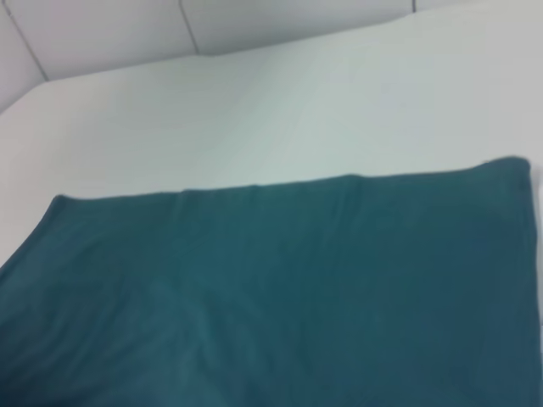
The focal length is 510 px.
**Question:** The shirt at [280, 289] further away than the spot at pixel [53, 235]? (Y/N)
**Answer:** N

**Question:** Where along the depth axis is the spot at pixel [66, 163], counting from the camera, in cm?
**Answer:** about 73.5 cm

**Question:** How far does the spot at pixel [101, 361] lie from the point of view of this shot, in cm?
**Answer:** about 41.1 cm

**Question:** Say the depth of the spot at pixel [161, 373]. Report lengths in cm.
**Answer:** about 38.3 cm

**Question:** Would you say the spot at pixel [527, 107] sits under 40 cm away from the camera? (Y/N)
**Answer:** N

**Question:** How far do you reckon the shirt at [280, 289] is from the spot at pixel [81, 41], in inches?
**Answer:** about 30.7 in

